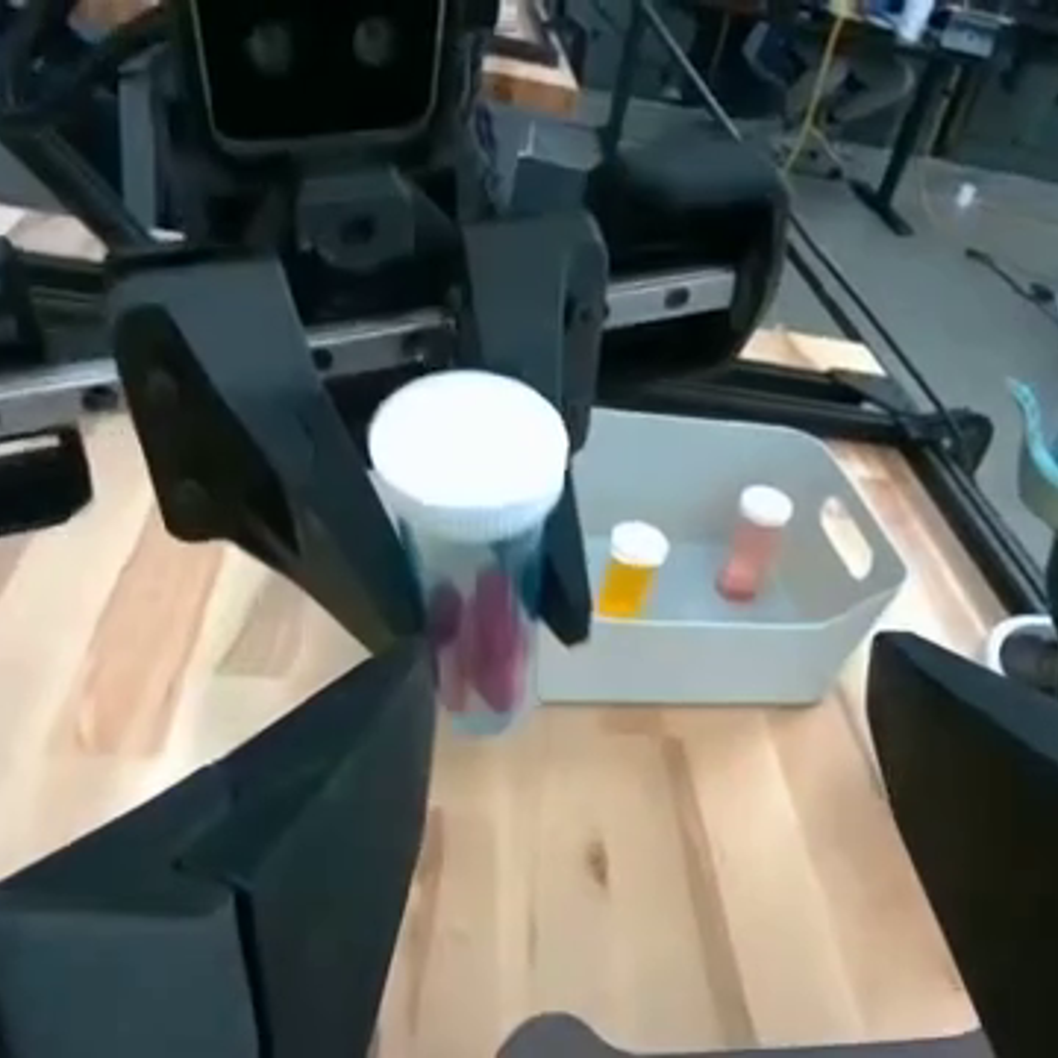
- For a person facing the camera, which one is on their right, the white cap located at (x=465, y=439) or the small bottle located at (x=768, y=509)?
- the white cap
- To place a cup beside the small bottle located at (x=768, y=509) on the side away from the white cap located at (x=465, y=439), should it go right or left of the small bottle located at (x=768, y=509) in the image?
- right
